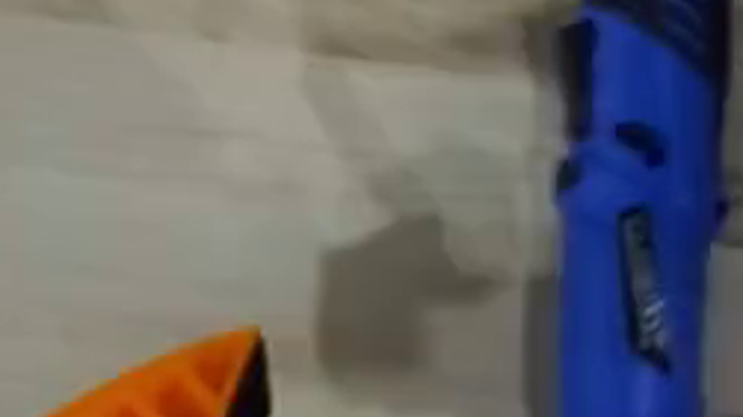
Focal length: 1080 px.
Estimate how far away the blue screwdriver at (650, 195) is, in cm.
33.2
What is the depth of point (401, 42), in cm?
35.7
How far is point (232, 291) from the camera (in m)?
0.36
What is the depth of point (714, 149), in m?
0.34
